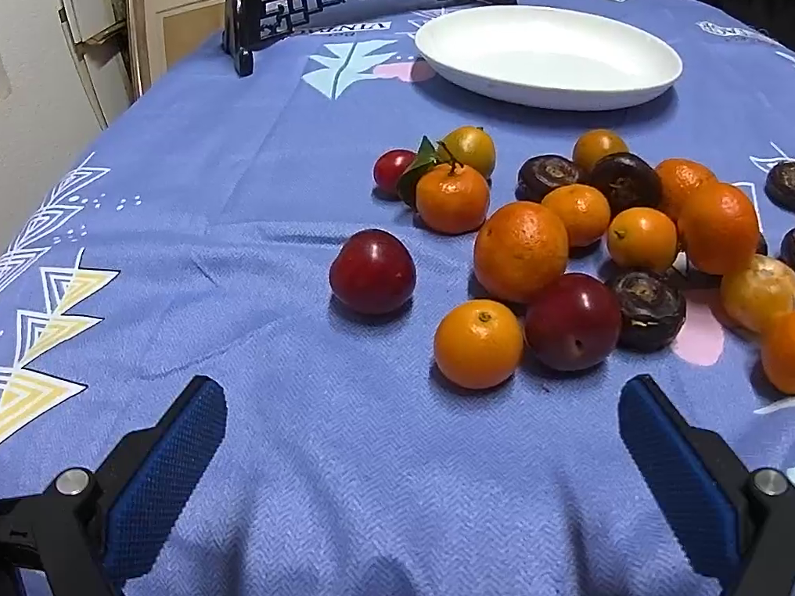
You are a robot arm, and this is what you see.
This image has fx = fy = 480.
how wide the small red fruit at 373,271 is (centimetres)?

3.7cm.

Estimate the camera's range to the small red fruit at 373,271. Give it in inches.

8.2in.

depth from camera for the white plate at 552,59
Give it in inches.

18.0in.

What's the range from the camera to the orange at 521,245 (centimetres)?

20.6cm.

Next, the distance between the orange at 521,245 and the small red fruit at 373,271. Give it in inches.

2.6in.

